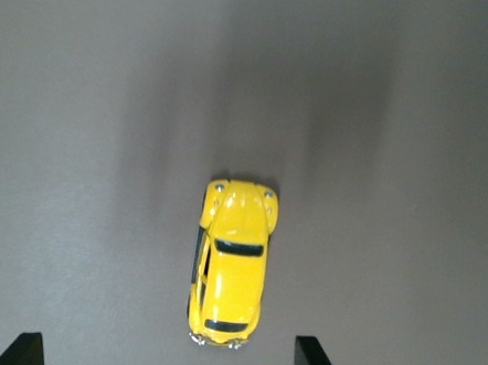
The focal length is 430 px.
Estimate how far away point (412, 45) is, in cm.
27.7
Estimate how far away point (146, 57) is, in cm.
26.9
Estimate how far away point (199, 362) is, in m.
0.294
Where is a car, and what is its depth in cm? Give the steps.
Pixel: (231, 262)
Edge pixels: (216, 344), (245, 181)
Size in the image = √((245 − 216)² + (344 − 181)²) = 166 px
Physical size ≈ 10.4 cm
Distance = focal length × physical size ÷ size in the image = 430 × 10.4 ÷ 166 = 26.9 cm
